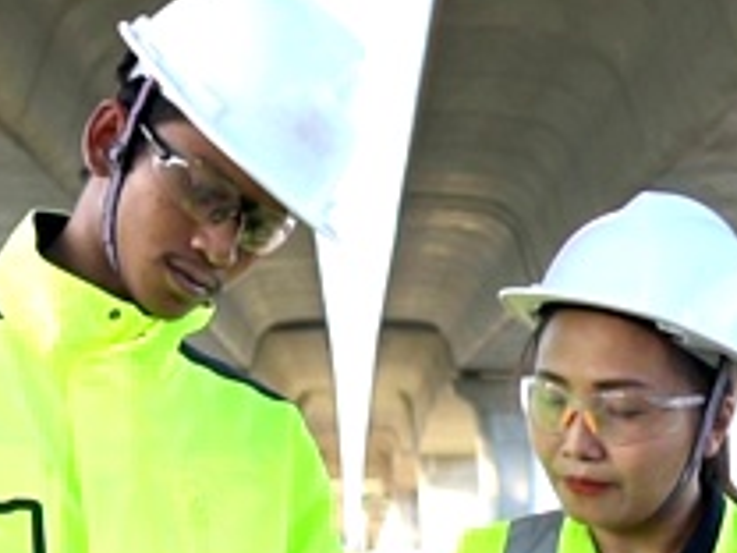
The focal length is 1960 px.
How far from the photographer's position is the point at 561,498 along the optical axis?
8.83 ft

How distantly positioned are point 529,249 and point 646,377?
2408 cm

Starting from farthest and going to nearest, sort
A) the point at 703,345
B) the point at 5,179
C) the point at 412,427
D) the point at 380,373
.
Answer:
the point at 412,427 → the point at 380,373 → the point at 5,179 → the point at 703,345

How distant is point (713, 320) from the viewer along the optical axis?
8.82ft

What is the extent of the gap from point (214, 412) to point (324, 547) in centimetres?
26

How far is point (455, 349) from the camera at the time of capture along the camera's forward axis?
42631mm

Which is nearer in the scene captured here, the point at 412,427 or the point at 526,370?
the point at 526,370

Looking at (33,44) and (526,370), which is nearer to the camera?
(526,370)

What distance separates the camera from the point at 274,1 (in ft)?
8.25

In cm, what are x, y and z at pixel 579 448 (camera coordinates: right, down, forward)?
(29, 23, 266)

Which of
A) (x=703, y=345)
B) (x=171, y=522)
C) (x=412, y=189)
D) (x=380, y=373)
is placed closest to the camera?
(x=171, y=522)

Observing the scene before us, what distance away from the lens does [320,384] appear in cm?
5718

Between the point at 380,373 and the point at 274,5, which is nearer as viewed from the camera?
the point at 274,5

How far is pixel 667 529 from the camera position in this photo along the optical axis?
2743 mm

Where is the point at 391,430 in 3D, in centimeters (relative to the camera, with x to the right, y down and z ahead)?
(88, 590, 7492)

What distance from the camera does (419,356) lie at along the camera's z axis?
47.6 m

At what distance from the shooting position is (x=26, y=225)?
238cm

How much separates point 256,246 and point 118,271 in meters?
0.20

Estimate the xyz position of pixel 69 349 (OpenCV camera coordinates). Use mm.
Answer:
(-352, 86, 2304)

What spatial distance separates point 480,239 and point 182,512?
27.1 meters

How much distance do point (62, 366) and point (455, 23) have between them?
1564cm

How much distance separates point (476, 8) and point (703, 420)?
14.6 meters

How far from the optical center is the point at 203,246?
7.95ft
